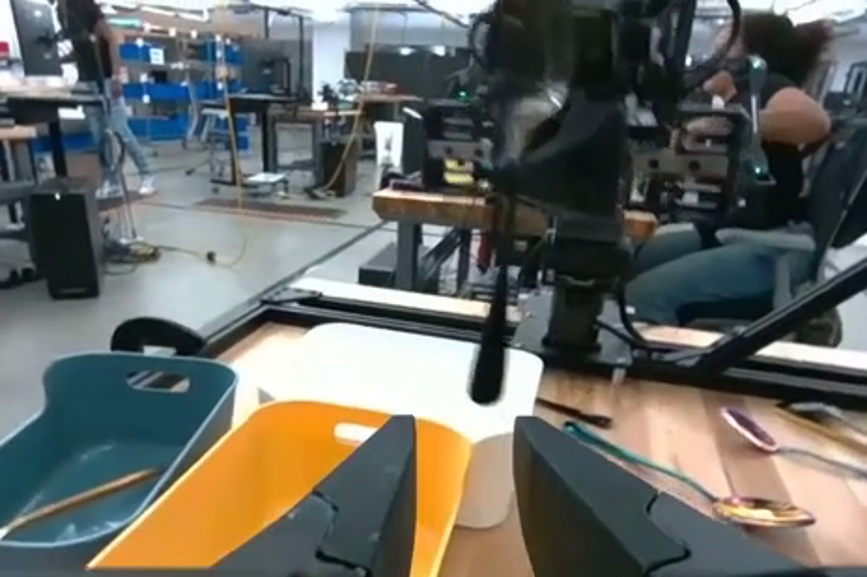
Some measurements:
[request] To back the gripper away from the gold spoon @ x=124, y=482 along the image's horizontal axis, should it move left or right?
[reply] Right.
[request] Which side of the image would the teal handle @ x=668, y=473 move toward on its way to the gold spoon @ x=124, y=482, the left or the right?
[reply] Left.
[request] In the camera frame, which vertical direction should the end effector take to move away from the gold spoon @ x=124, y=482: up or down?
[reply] Up.
